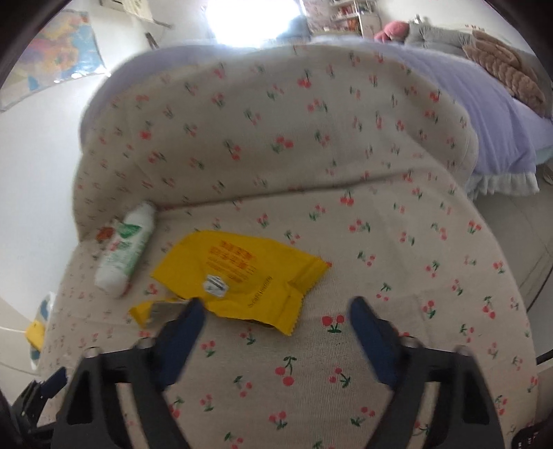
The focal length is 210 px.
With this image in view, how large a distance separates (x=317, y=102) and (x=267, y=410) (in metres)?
0.235

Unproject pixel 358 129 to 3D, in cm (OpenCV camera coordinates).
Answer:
(7.5, -10.6, 16.9)

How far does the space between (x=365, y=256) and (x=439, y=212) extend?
0.307 ft

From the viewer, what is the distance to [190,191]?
0.653ft

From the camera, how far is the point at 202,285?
14.5cm

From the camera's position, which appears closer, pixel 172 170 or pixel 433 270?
pixel 433 270

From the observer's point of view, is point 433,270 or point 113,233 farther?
point 113,233

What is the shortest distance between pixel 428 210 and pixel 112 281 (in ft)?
1.008

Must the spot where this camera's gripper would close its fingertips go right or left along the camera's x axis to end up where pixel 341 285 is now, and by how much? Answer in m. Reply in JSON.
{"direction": "right", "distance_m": 0.043}

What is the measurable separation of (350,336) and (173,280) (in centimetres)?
13.3

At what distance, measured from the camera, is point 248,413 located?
0.324 ft

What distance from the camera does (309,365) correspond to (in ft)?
0.370

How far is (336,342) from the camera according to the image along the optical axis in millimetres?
118

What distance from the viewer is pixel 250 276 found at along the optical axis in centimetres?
14.0

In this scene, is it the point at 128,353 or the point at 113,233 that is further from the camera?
the point at 113,233

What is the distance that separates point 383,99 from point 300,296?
208mm

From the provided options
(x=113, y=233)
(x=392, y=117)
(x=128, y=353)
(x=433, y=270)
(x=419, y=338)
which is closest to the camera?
(x=128, y=353)

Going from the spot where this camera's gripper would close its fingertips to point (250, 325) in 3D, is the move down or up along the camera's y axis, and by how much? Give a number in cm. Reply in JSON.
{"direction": "down", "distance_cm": 1.9}

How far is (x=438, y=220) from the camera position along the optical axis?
150mm

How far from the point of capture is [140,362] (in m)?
0.057

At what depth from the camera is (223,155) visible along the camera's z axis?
0.564 feet

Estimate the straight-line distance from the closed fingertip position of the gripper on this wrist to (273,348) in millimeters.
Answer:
31

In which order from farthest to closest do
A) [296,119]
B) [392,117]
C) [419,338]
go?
[392,117] > [296,119] > [419,338]

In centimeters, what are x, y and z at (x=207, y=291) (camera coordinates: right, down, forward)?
(-4.9, 3.4, 14.0)

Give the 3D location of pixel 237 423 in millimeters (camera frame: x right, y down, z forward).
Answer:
(-25, 112, 95)

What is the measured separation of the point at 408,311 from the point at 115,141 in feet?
0.998

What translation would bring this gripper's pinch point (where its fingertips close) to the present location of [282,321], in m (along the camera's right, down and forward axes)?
(0.002, 0.011, -0.006)
